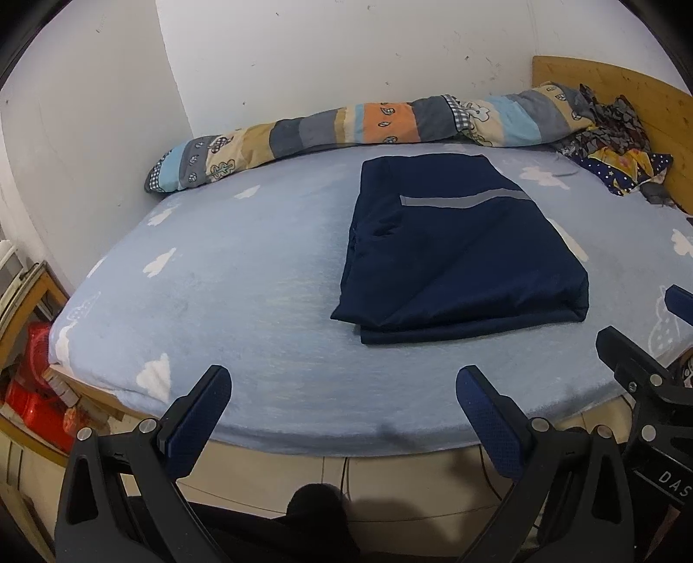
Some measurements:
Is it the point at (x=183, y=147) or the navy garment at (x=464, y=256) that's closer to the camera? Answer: the navy garment at (x=464, y=256)
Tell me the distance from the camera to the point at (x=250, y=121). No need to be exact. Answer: 45 inches
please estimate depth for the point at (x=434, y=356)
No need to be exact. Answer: 9 inches
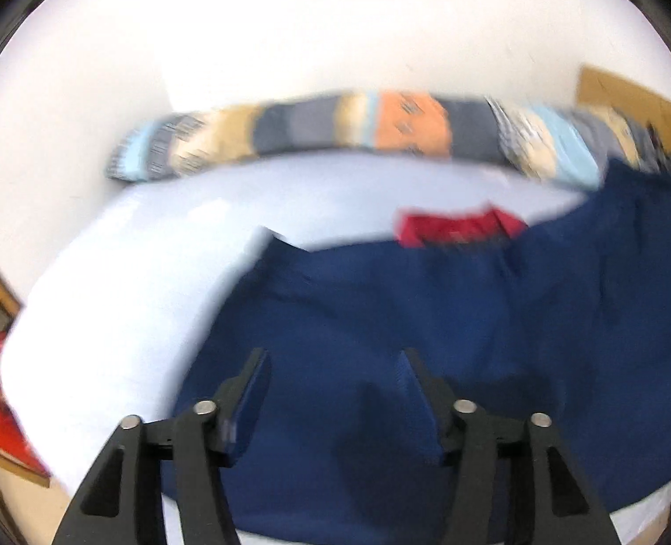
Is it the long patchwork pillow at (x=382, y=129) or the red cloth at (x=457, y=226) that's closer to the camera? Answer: the red cloth
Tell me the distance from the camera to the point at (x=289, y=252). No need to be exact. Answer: 12 inches
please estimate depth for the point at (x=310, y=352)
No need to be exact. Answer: 9 inches
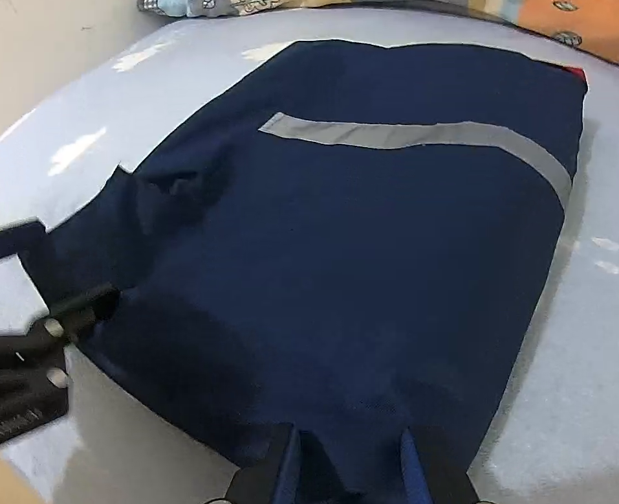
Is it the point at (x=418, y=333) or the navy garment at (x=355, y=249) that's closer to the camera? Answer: the point at (x=418, y=333)
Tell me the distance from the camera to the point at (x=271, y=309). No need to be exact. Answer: 6 inches
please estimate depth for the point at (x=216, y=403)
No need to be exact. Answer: 6 inches
